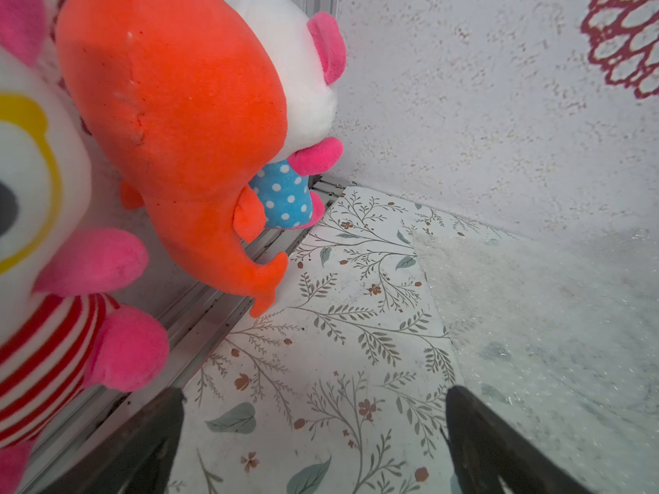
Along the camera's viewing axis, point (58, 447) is 174 millimeters out.
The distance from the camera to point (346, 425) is 193 millimeters.
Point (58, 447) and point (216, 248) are 154 millimeters apart.
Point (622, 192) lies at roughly 337 millimeters from the camera.
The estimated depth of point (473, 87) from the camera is 341 millimeters.
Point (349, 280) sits 291 millimeters from the camera.
